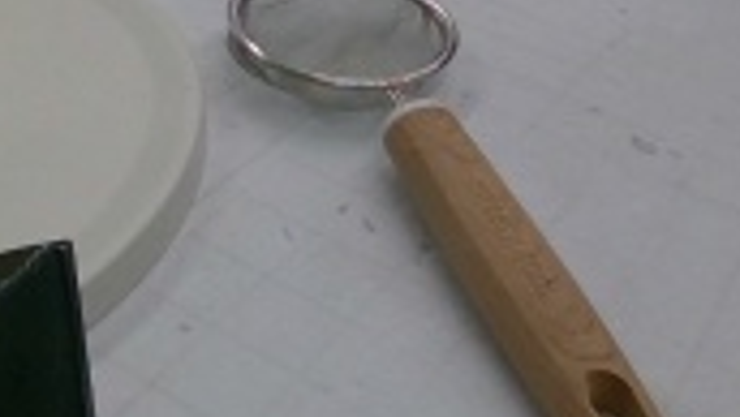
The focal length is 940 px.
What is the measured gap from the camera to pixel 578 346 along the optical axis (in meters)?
0.193

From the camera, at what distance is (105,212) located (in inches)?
8.77

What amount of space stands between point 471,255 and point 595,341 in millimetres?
37

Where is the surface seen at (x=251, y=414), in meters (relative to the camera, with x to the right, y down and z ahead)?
(-0.024, 0.043, 0.194)

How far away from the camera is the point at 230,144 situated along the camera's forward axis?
0.263 meters

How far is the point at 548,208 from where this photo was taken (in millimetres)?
251

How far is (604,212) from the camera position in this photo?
0.251 m

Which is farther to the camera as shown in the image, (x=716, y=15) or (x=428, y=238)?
(x=716, y=15)

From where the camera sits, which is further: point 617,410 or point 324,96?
point 324,96

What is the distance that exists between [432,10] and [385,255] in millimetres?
113

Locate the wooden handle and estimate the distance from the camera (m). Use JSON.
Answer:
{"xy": [535, 307], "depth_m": 0.201}

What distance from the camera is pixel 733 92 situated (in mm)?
303

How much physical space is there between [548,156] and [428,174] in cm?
5.2

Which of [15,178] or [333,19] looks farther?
[333,19]

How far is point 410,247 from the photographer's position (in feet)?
0.772

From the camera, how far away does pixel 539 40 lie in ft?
1.045

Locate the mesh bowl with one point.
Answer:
[342,32]

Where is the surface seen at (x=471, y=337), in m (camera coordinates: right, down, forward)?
(0.024, 0.030, 0.214)
